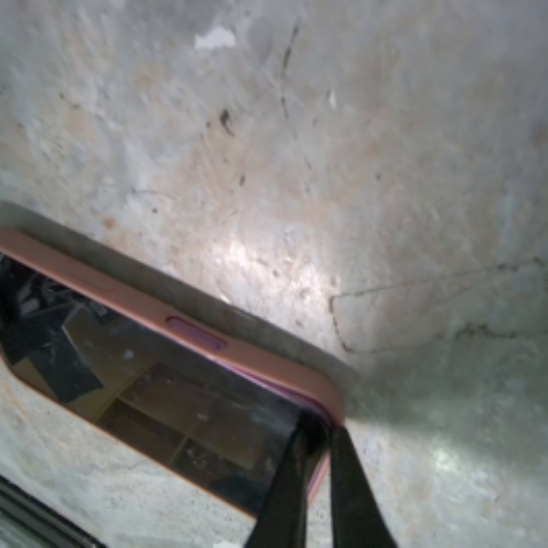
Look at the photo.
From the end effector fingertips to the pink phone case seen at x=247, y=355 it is 3.3 cm.
